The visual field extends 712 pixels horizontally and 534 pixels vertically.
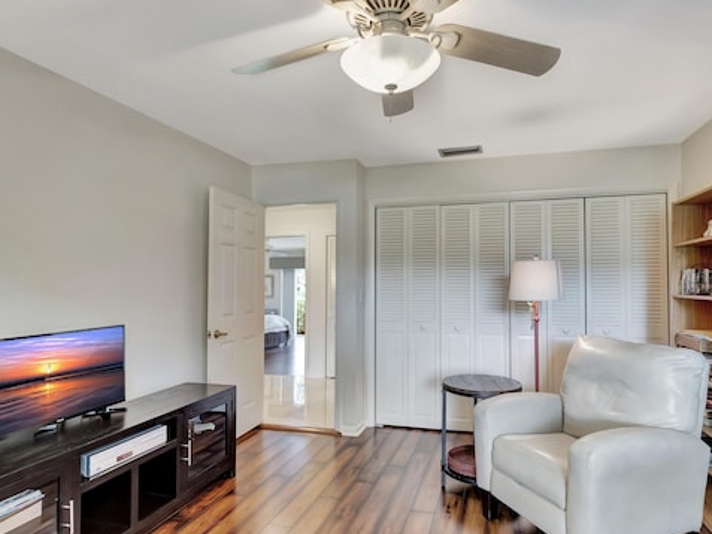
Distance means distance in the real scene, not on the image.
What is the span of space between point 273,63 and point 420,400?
2954 mm

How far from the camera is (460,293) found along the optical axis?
3736 mm

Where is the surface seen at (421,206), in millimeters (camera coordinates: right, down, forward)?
(583, -521, 3890)

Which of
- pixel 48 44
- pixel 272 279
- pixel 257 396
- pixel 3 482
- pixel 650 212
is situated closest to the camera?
pixel 3 482

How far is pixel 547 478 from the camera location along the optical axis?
1.88 meters

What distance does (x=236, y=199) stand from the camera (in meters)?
3.62

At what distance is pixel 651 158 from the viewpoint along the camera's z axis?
3.27 meters

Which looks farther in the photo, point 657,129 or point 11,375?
point 657,129

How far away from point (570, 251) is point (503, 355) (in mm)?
1004

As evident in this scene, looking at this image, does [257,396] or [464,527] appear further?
[257,396]

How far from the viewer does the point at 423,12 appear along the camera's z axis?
1.43 metres

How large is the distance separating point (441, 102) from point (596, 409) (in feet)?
6.28

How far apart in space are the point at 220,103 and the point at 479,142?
71.2 inches

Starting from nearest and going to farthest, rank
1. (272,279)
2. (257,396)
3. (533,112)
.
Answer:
1. (533,112)
2. (257,396)
3. (272,279)

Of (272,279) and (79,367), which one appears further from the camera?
(272,279)

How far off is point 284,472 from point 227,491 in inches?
15.5

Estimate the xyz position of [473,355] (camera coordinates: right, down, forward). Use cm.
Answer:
(100, 75, 368)

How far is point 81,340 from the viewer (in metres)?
2.31

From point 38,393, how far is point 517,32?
8.49ft

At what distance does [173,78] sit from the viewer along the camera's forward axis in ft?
8.06

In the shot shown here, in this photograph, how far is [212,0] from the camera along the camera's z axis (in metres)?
1.79

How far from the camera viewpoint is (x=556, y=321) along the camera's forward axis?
3472 millimetres

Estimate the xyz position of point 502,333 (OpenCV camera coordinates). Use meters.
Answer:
(1.22, 0.55, 3.60)
